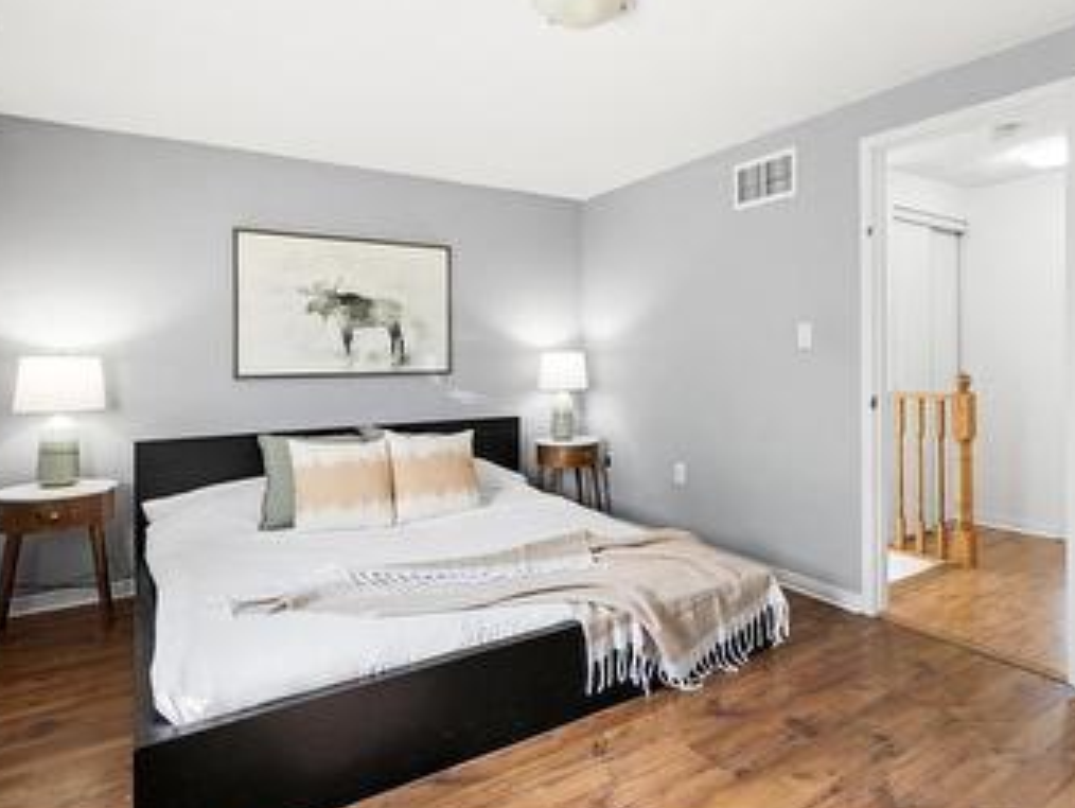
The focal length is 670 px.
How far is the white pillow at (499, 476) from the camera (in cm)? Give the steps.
Edge pixels: (474, 464), (531, 487)
Actual span: about 33.7 cm
Apparent span = sqrt((531 - 474)^2 + (487 - 464)^2) = 61 px
Depth = focal length * actual span / apparent span = 670 * 33.7 / 61 = 370.1 cm
